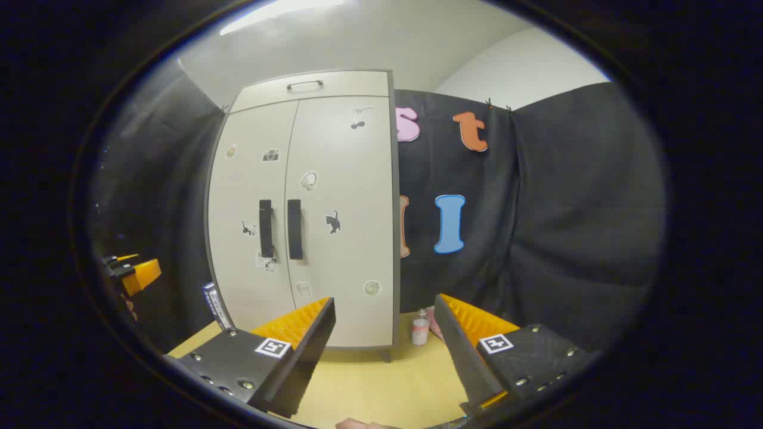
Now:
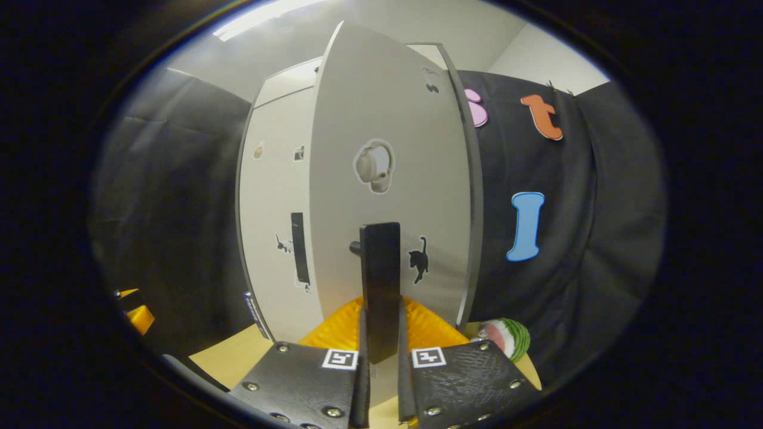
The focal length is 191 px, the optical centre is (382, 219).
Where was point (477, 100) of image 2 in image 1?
[413, 118]
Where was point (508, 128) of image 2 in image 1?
[437, 142]
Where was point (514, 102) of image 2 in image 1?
[446, 119]
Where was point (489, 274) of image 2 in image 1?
[419, 263]
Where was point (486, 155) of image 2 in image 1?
[414, 166]
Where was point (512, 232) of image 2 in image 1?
[438, 228]
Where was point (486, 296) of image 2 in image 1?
[421, 285]
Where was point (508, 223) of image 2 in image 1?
[433, 221]
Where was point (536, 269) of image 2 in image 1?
[465, 260]
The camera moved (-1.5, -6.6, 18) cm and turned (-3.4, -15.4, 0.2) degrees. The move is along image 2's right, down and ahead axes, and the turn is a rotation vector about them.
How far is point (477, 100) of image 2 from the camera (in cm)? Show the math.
Match in image 1: (413, 118)
Lens distortion: too large to triangulate
Depth by eye ~ 59.5 cm
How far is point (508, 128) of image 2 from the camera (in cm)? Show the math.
Match in image 1: (437, 142)
Lens distortion: too large to triangulate
Depth by eye ~ 57.3 cm
